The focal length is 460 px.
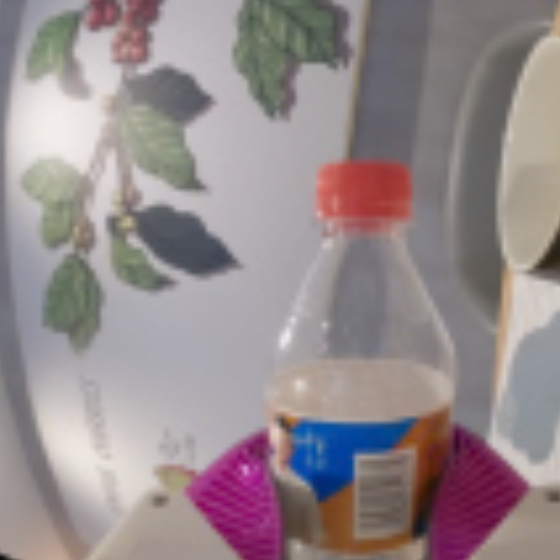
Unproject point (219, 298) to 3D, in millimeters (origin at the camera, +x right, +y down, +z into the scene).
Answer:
(-181, 55, 1360)

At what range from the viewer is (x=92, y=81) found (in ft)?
4.128

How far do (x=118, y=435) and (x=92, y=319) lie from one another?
48.7cm

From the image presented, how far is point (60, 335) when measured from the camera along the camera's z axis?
1.578 metres

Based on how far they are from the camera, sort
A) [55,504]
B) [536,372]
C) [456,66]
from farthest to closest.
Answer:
1. [55,504]
2. [456,66]
3. [536,372]

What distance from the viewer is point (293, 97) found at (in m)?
1.136

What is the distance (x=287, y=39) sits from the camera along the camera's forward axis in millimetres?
1092

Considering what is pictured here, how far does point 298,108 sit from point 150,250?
1.997 ft

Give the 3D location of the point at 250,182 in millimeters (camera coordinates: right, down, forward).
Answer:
(-83, -261, 1231)

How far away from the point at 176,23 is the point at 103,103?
33.0 cm

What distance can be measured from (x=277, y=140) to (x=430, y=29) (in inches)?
19.67

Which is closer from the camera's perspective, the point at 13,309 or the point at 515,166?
the point at 515,166

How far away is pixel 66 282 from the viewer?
1496 millimetres

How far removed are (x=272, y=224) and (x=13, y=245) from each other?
1.034 metres

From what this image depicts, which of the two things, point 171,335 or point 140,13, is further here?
point 171,335

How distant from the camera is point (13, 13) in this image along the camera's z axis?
4.175ft

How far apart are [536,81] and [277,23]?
1123 millimetres

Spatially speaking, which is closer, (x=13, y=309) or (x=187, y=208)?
(x=187, y=208)

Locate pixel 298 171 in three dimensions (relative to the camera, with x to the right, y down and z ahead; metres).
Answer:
(0.044, -0.283, 1.192)

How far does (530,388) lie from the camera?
1.071 ft

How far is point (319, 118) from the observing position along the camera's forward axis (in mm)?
1137

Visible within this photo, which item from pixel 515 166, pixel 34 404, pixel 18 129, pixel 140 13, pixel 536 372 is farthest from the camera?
pixel 34 404

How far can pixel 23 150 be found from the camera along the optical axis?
139.8cm
